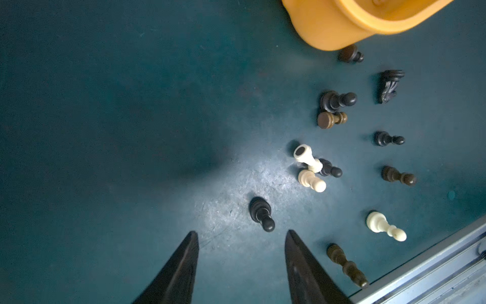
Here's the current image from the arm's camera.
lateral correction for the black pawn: right: 1.9 centimeters
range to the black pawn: 15.6 centimeters
